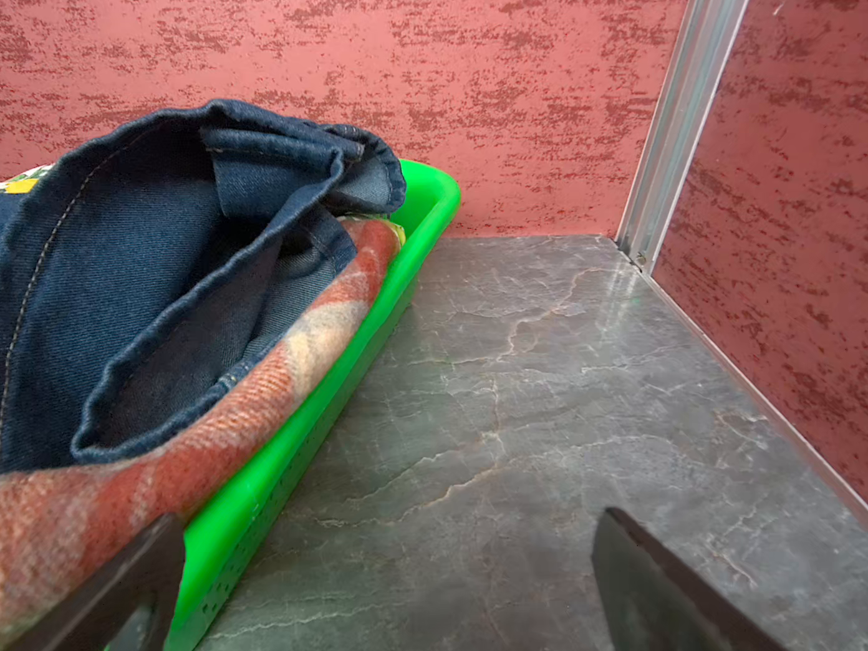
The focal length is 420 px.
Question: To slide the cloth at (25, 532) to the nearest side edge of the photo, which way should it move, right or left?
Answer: left

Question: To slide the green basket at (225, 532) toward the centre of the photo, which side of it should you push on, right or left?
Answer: left

